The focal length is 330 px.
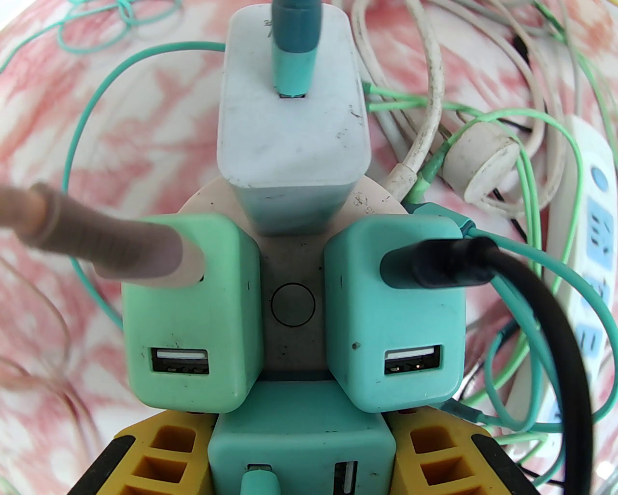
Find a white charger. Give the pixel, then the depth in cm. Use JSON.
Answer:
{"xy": [289, 120], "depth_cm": 5.7}

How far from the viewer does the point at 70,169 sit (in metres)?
0.133

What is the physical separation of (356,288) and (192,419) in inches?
2.15

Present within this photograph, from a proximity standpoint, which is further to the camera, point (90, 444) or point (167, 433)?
point (90, 444)

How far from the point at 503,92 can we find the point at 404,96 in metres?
0.076

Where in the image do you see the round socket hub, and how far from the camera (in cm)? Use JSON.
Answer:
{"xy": [293, 271], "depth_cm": 10.2}

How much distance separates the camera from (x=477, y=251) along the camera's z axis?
4.2cm

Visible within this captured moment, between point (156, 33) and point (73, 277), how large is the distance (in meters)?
0.141

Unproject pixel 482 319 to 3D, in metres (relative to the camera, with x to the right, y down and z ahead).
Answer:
(0.088, 0.034, 0.137)

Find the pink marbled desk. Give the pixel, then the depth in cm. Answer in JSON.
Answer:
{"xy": [159, 120], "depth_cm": 13.7}

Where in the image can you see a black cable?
(530,299)

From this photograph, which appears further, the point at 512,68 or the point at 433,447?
the point at 512,68

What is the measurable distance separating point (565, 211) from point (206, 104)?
0.199 m

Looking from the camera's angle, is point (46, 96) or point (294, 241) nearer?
point (294, 241)

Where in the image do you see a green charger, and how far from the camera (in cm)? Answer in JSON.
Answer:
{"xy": [192, 314], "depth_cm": 5.7}

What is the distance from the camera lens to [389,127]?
0.140m

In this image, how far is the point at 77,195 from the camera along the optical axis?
0.132 meters

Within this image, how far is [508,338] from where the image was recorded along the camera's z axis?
137mm

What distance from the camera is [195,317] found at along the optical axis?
0.057 m

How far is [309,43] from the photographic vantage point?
4.4 cm

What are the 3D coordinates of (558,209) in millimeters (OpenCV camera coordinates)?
(149, -23, 139)

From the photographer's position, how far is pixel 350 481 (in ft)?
0.182
